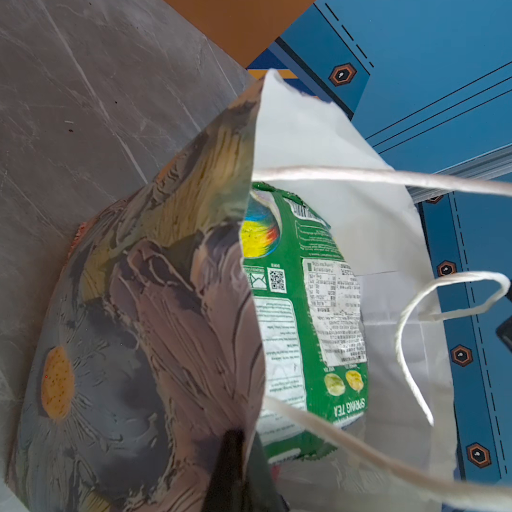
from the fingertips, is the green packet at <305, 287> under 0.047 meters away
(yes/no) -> No.
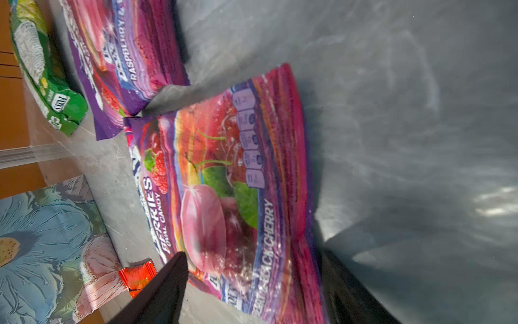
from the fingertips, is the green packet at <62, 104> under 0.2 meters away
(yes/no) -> No.
